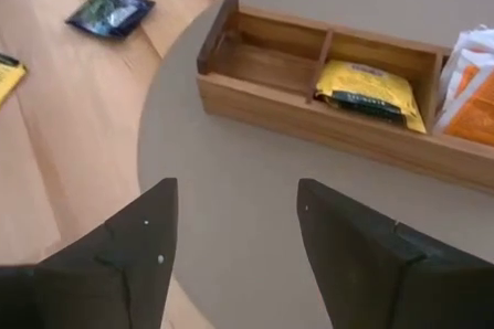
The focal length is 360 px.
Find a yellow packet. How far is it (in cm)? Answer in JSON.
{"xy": [370, 93], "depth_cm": 24.0}
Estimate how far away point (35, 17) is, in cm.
38.1
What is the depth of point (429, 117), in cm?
22.7
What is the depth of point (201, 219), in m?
0.266
